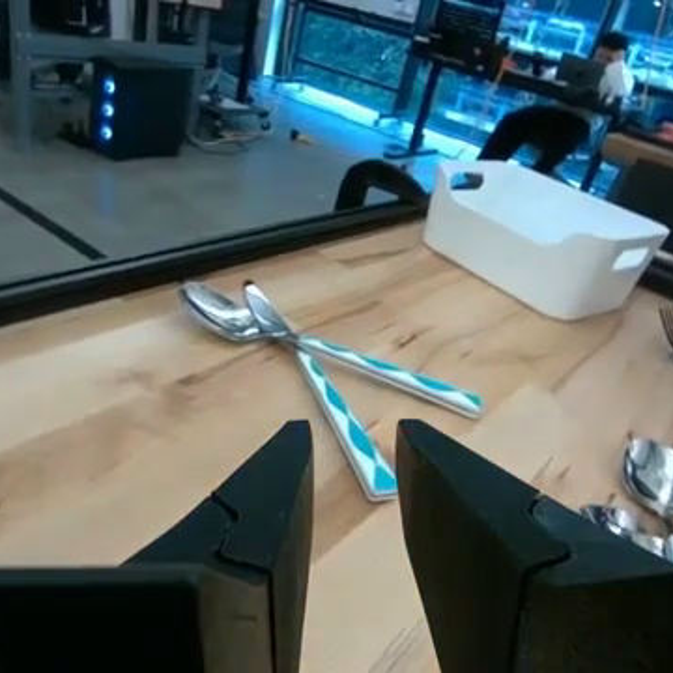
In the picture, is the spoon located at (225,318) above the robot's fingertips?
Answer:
yes
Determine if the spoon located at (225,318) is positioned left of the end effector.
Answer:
yes
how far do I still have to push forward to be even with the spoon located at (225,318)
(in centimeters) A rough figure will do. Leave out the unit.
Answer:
27
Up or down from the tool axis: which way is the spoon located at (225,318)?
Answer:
down
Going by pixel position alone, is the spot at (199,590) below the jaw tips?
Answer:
yes
